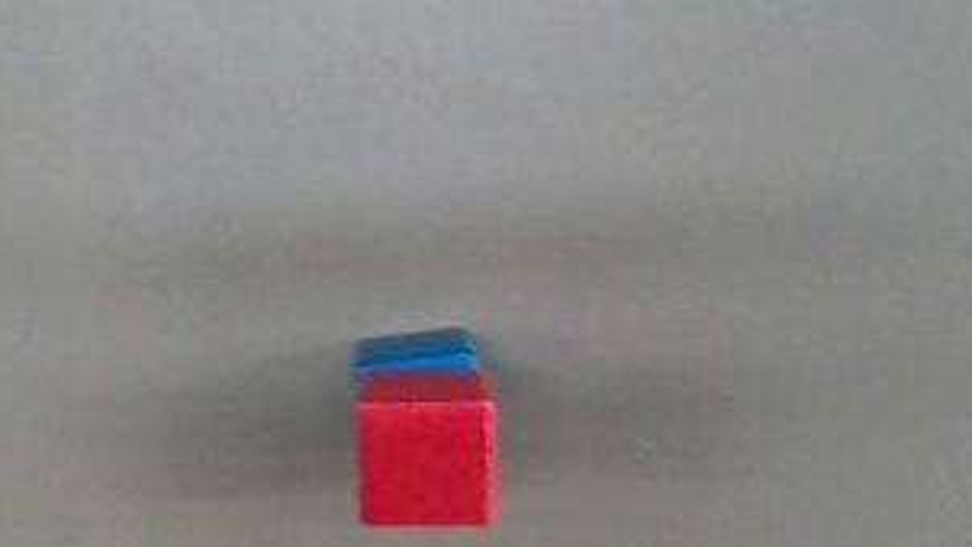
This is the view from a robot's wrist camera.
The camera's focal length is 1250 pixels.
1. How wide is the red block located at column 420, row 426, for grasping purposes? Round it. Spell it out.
Five centimetres.
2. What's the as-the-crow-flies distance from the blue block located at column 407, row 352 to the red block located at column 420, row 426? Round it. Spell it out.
Six centimetres.
